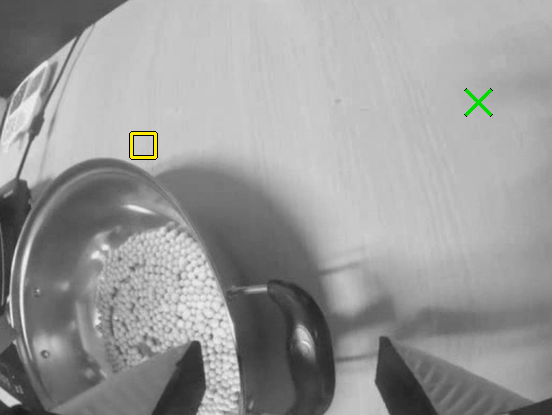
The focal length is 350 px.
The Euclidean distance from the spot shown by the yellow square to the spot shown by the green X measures 296 mm.
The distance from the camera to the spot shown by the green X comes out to 189 mm.
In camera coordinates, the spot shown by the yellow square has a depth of 318 mm.
